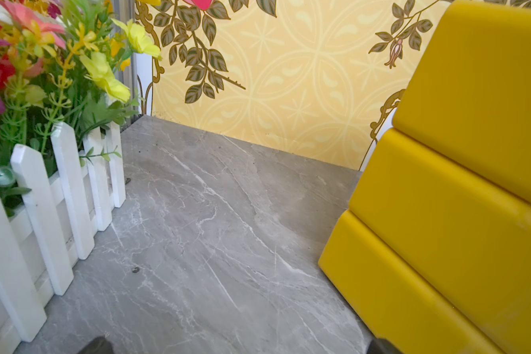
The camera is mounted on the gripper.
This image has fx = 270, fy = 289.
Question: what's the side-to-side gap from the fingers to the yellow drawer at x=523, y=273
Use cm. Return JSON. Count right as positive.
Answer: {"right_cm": 15.5}

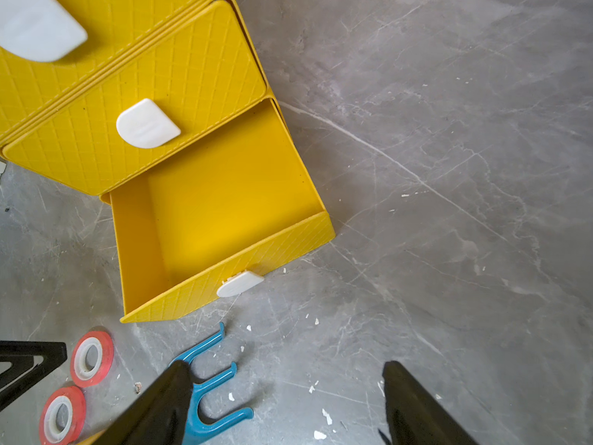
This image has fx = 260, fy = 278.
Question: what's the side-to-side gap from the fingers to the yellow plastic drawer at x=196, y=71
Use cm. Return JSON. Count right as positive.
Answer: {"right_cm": -6.1}

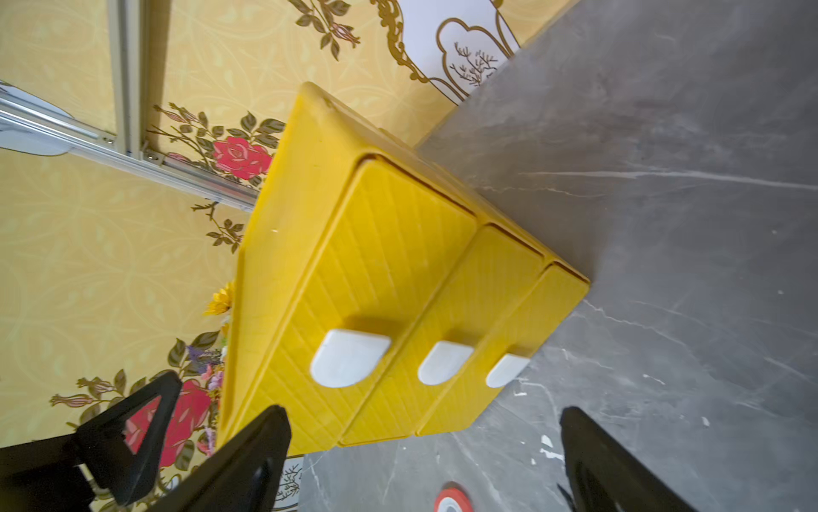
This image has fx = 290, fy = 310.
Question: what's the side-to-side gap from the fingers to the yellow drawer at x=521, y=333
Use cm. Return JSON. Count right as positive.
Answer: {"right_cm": 8.0}

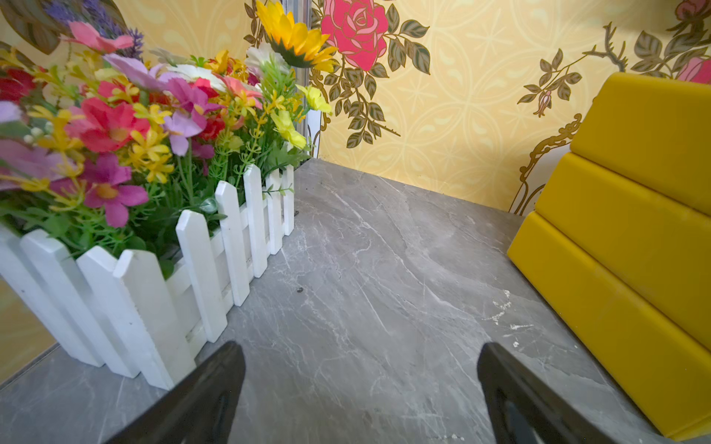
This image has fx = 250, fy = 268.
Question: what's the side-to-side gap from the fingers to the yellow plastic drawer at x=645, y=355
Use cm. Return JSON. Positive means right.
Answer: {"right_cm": 24.1}

